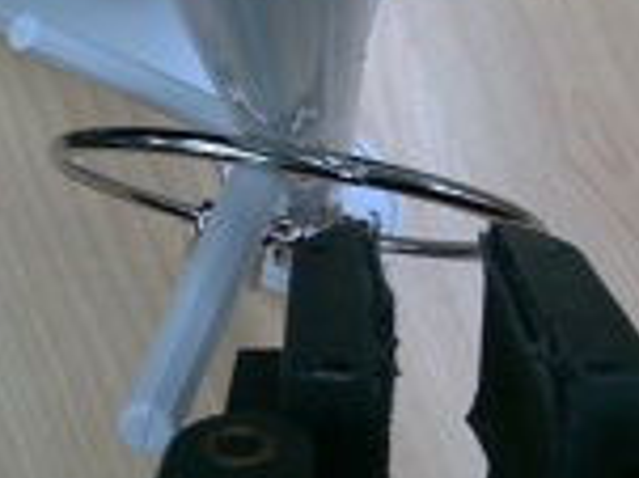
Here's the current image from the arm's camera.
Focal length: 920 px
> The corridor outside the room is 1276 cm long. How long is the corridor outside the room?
The corridor outside the room is 1276 cm long.
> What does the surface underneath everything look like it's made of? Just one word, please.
Wood
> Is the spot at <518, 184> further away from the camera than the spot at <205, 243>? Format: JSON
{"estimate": true}
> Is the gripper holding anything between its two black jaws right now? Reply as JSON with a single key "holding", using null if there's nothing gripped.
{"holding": null}
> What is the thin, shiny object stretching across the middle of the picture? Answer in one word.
Ring
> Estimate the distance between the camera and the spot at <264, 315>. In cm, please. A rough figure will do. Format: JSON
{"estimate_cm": 32}
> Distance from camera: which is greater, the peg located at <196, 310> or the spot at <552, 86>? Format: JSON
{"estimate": "spot at <552, 86>"}
